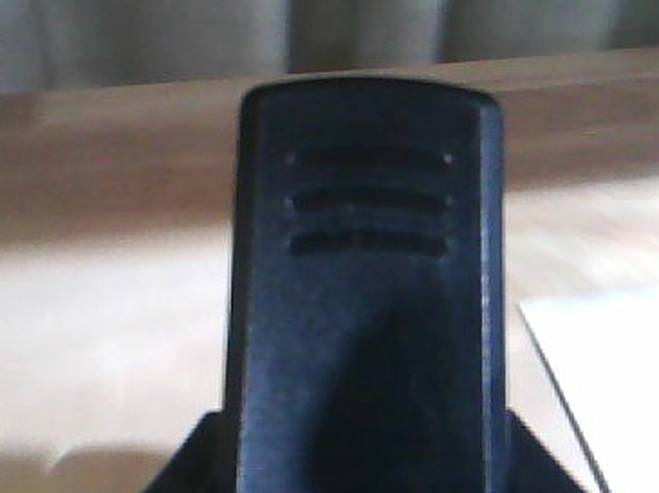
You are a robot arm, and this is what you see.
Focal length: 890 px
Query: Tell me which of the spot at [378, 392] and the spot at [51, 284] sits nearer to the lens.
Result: The spot at [378, 392].
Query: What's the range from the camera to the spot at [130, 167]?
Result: Approx. 0.355 m.
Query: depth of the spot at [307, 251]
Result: Approx. 0.102 m.
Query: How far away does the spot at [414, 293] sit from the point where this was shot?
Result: Approx. 0.101 m.
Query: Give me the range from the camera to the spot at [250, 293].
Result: Approx. 0.101 m.
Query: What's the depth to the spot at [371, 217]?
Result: Approx. 0.103 m.
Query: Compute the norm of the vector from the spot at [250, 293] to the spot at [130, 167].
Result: Approx. 0.266 m.
